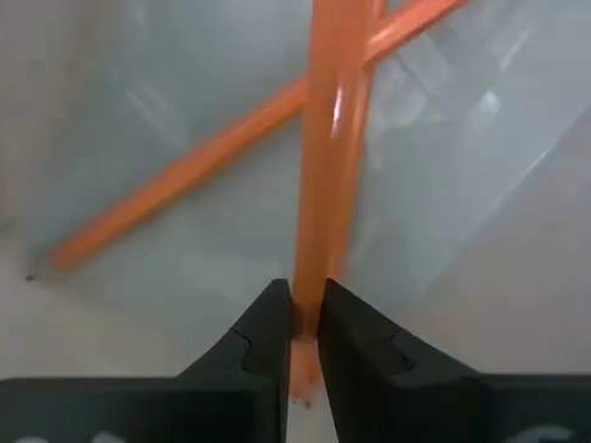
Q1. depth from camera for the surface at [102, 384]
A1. 3.5 centimeters or so.

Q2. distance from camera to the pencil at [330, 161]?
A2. Maybe 10.2 centimeters.

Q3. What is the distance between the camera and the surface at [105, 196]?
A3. 11.5 centimeters, roughly.

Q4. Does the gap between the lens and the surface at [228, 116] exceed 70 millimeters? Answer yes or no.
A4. Yes

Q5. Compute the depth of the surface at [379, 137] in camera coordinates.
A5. Roughly 11.1 centimeters.

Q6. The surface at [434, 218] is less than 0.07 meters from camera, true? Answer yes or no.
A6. No

